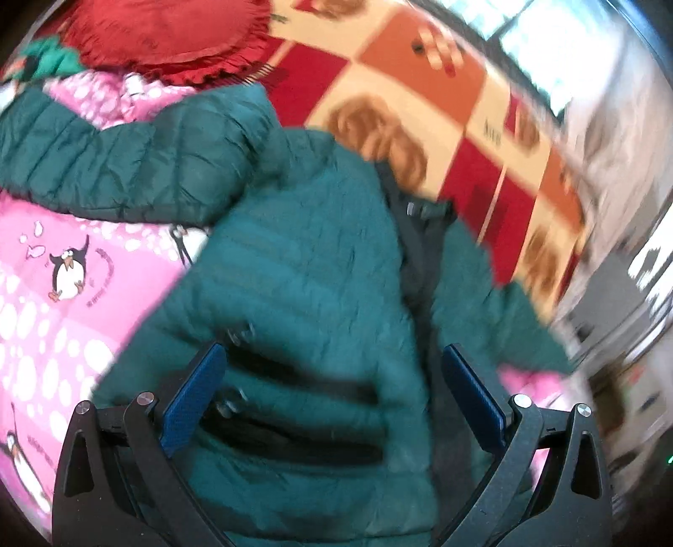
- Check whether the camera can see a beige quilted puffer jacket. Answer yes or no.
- no
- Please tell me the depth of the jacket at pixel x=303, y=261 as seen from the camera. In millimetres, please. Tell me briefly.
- 225 mm or so.
